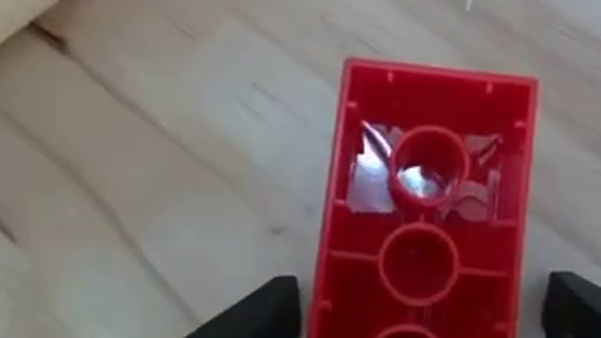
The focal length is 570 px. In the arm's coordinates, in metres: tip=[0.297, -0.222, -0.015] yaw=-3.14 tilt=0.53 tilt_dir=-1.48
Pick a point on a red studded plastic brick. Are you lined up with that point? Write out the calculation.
Red studded plastic brick: pixel (417, 281)
Going straight down, the gripper lands at: (427, 301)
Error right in the picture ≈ -0.003 m
Error up in the picture ≈ 0.003 m
Picture right, in the arm's axes = (cos(yaw), sin(yaw)) = (cos(-3.14), sin(-3.14)) = (-1.000, -0.002)
Picture up, in the arm's axes = (-sin(yaw), cos(yaw)) = (0.002, -1.000)
Move = error right · picture right + error up · picture up = -0.003 · (-1.000, -0.002) + 0.003 · (0.002, -1.000) = (0.003, -0.003) m
New position = tip + move = (0.297, -0.222) + (0.003, -0.003) = (0.300, -0.225) m
Distance to move = √(0.003² + (-0.003)²) = 0.004 m
Lined up (within 0.02 m)? 0.004 < 0.02, so yes
